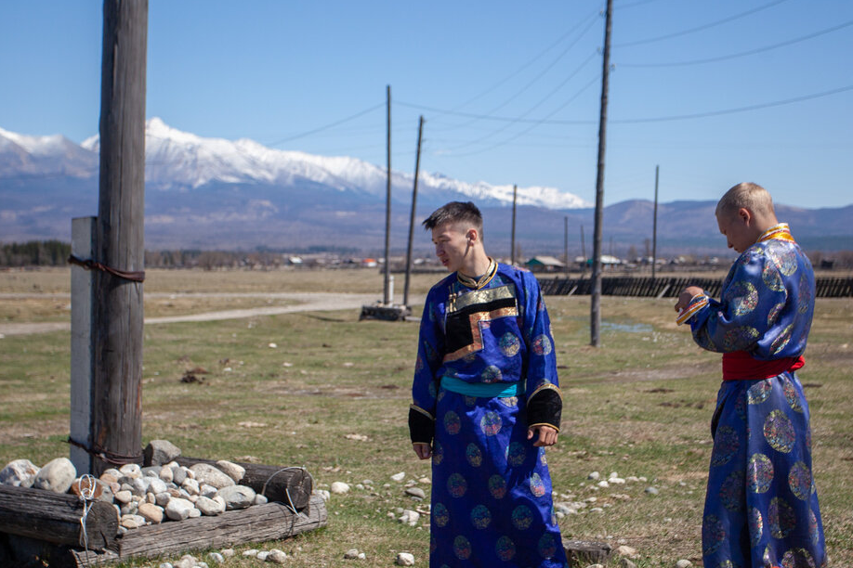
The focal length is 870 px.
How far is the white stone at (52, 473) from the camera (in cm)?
594.9
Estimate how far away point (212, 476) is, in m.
6.305
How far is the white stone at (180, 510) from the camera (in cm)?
576.8
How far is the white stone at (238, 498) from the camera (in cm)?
607.0
